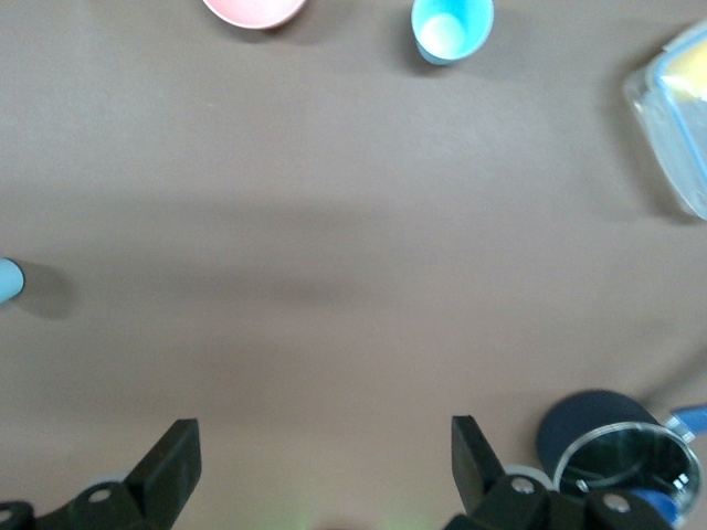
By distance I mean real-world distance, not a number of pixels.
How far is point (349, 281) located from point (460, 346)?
0.174 m

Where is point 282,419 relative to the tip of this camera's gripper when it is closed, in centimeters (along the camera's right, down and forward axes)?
(-9.8, 16.5, 46.4)

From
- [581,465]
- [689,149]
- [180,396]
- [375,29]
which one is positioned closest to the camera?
[689,149]

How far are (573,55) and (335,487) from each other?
665 millimetres

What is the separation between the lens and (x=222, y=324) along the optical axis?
599 millimetres

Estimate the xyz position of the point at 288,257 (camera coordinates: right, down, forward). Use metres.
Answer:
(-0.090, -0.012, 0.570)

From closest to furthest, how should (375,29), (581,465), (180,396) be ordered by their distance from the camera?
(375,29), (581,465), (180,396)

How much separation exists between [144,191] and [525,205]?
493 millimetres

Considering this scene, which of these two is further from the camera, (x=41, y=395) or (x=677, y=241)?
(x=41, y=395)

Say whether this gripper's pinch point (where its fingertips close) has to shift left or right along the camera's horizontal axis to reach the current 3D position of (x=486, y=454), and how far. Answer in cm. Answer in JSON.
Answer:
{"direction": "right", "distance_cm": 4.7}

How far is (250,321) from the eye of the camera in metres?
0.595

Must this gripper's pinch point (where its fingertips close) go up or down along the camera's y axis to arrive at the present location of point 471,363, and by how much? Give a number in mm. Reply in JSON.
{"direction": "down", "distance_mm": 73}

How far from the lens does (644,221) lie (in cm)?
52.4

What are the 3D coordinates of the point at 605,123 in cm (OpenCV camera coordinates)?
(29.5, -17.0, 50.1)

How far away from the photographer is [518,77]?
49.7 cm

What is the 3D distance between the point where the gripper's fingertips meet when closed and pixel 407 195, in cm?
41.1

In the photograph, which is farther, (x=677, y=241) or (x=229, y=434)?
(x=229, y=434)

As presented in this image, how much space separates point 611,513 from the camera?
0.300ft

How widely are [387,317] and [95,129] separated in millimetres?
453

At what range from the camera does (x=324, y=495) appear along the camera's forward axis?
25.75 inches

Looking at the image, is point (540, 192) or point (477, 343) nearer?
point (540, 192)

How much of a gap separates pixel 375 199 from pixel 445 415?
32.1 cm

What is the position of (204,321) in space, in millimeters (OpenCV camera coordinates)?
(-213, 78, 601)

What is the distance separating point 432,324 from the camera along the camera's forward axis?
1.889 feet

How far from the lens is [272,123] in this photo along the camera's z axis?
53.0 centimetres

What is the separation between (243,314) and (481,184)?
0.359 metres

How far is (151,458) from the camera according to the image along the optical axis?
0.120 meters
